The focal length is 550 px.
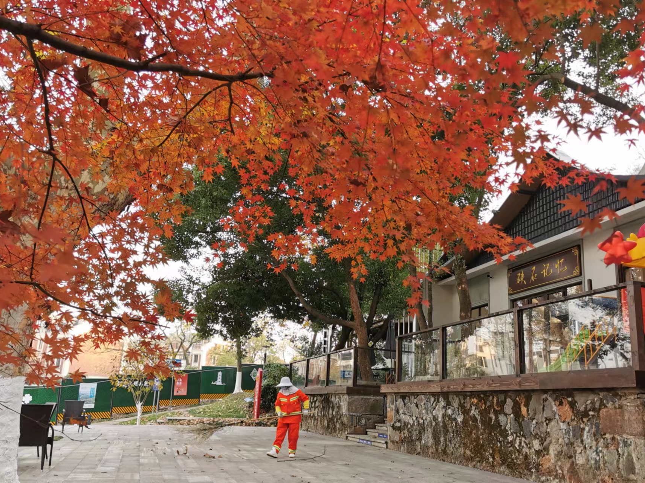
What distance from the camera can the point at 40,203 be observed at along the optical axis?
18.3ft

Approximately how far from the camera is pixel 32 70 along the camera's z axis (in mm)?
5658

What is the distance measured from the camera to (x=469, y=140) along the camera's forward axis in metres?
6.80

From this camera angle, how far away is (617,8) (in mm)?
4552

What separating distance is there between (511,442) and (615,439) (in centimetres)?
198

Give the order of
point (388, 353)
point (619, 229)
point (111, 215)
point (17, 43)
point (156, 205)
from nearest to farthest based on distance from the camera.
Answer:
point (17, 43), point (111, 215), point (156, 205), point (619, 229), point (388, 353)

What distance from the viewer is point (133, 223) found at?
6.47 meters

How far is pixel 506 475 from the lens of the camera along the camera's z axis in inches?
335

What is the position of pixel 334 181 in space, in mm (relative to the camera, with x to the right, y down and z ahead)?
(175, -905, 8283)

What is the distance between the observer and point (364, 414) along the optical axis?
49.9 ft

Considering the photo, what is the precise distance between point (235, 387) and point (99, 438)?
18.5 metres

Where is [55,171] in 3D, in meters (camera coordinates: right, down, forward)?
(-3.36, -0.88, 6.91)

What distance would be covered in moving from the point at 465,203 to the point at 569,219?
2388 millimetres

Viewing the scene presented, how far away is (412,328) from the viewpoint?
75.4 feet

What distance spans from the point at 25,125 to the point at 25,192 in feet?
2.46

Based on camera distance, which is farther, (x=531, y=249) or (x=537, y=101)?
(x=531, y=249)

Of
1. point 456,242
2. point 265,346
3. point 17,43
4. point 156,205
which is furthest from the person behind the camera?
point 265,346

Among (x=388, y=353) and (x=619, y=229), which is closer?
(x=619, y=229)

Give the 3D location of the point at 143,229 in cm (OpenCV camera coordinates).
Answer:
(-202, -14, 621)

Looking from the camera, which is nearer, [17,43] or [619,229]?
[17,43]

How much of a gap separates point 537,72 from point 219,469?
29.7 feet

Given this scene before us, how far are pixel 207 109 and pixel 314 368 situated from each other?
42.3 ft

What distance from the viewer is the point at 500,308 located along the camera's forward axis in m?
15.6
